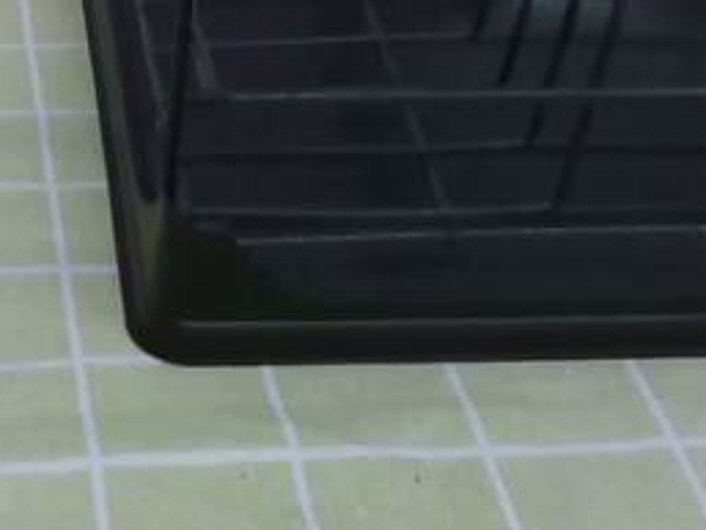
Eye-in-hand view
Kindly provide the distance between point 457,314 and the rack near 528,240. (in cm)

2.8cm

what is distance between point 26,358 and point 4,72
(in cm)

15.5cm

How far does the camera sit from the rack near 528,240? (in cm)

46.3cm

how far point 193,424 from point 1,256
(in cm)

9.0cm

What's the distance from my viewpoint to point 457,314? (in cm)

46.0cm

